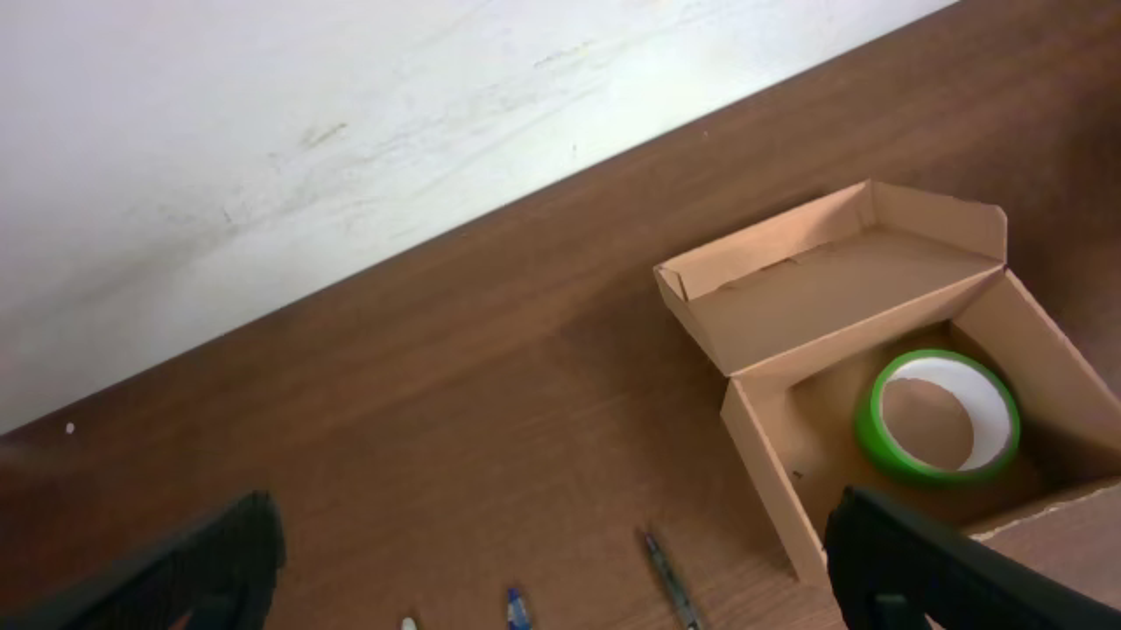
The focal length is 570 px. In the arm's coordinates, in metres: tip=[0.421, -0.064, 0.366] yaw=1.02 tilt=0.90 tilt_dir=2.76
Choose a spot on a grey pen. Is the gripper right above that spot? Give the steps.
Grey pen: at (675, 588)
Where the gripper would land: (662, 559)
Offset right in the image ~ 0.009 m
Offset up in the image ~ -0.020 m
Image right, in the arm's axes = (cos(yaw), sin(yaw)) = (cos(1.02), sin(1.02)) = (0.523, 0.852)
Image up, in the arm's axes = (-sin(yaw), cos(yaw)) = (-0.852, 0.523)
Move = offset right * image right + offset up * image up = 0.009 * (0.523, 0.852) + (-0.020) * (-0.852, 0.523) = (0.022, -0.003) m
Goal = tip + move = (0.421, -0.064) + (0.022, -0.003) = (0.443, -0.067) m
Distance to move = sqrt(0.022**2 + (-0.003)**2) = 0.022 m
Lined up (within 0.02 m)? 0.022 >= 0.02, so no
